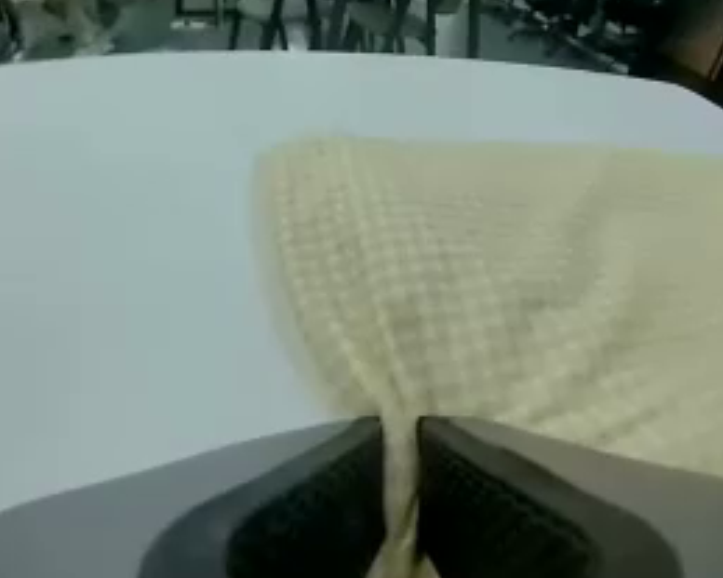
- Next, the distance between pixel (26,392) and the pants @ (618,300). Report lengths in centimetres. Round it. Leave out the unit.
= 23
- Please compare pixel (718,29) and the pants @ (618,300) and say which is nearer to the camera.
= pants @ (618,300)
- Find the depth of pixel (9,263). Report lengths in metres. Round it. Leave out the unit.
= 0.15
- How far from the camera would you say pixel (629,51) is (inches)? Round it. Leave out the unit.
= 120
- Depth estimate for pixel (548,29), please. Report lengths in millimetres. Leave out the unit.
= 3325
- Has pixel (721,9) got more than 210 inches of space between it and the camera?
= No.
